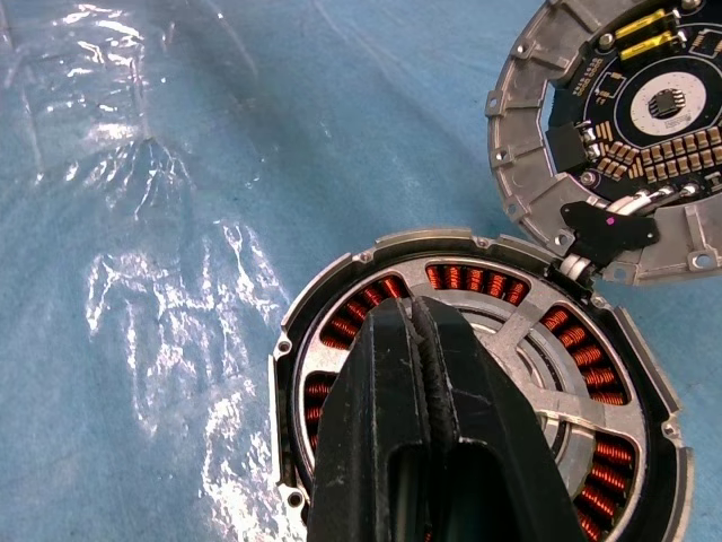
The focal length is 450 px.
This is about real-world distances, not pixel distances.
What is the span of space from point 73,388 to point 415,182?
0.457ft

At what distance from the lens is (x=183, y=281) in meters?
0.156

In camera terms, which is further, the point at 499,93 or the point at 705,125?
the point at 499,93

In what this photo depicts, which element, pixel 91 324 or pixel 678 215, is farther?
pixel 91 324

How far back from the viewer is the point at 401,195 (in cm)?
17.7

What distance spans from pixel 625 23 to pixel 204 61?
201 millimetres

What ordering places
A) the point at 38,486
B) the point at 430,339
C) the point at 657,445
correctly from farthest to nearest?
the point at 38,486
the point at 657,445
the point at 430,339

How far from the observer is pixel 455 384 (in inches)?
2.55

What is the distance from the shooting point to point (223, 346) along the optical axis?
144 mm

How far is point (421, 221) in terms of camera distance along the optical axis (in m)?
0.169

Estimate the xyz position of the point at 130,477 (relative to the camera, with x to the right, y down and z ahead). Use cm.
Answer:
(-6.2, 5.7, 12.2)

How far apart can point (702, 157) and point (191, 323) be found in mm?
151

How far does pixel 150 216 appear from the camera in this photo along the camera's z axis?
6.73 inches

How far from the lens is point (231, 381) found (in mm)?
137

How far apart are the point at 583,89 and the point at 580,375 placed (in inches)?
2.96

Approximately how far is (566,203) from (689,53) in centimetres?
4.4

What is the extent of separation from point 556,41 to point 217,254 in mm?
126

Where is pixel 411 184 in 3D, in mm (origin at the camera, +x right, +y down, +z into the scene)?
(22, -36, 181)

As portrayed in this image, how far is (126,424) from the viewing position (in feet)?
0.417

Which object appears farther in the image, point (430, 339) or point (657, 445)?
point (657, 445)

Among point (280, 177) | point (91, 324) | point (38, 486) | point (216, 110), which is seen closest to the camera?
point (38, 486)

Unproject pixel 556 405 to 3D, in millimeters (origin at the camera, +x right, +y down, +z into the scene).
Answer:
(46, 31, 102)

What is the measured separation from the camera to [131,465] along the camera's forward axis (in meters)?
0.123
